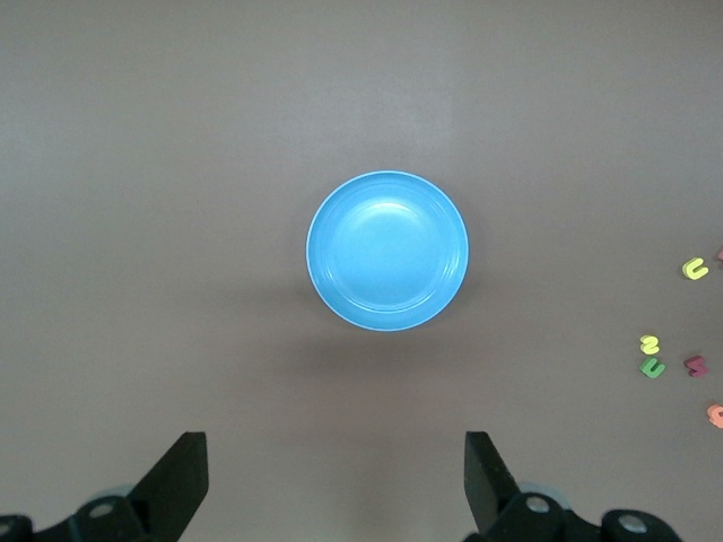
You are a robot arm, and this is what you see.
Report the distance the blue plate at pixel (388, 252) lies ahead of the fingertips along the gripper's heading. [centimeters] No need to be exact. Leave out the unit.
39
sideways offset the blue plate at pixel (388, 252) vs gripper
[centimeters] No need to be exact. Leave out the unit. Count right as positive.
4
